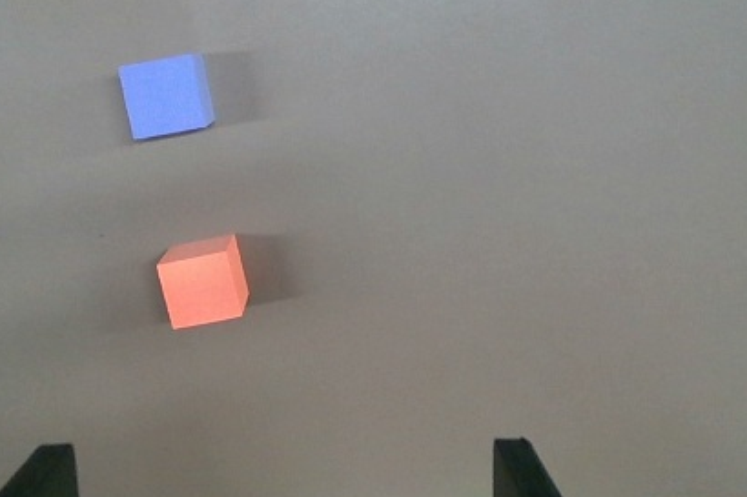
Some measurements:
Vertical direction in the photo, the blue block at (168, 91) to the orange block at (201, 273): down.
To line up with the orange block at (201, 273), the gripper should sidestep left.
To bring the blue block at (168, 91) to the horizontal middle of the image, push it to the right.
